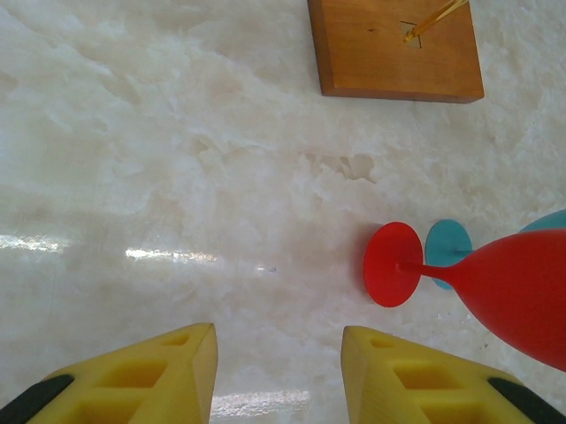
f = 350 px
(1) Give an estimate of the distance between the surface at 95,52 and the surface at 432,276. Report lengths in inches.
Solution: Roughly 11.2 inches.
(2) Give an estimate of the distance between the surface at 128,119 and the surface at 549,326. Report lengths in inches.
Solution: Roughly 10.8 inches.
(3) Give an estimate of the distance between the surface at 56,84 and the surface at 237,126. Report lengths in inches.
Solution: Roughly 4.8 inches.
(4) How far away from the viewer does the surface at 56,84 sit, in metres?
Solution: Somewhere near 0.220 metres.
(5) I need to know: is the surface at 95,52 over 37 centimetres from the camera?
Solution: no
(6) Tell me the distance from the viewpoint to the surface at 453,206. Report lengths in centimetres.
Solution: 38.0 centimetres or so.
